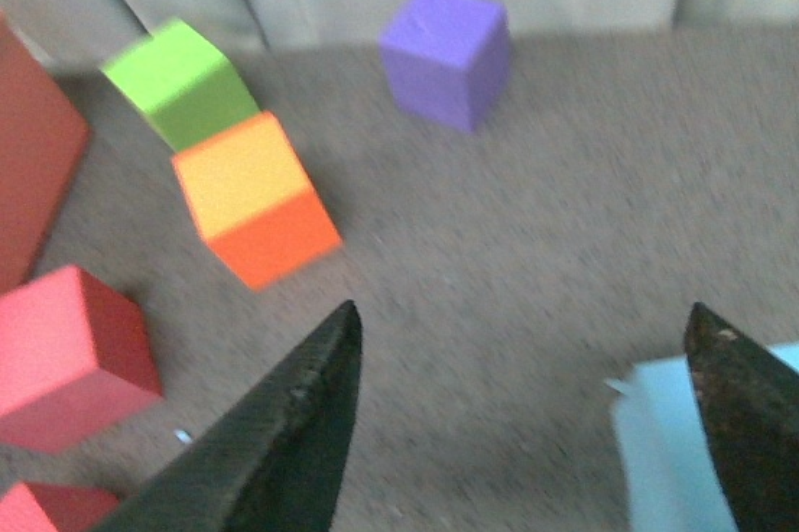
Compared with the fingertips, the red cube at pixel (78,370) sits off to the side by 0.176m left.
In the gripper's forward direction, the gap from the tips to the red cube at pixel (78,370) measures 0.103m.
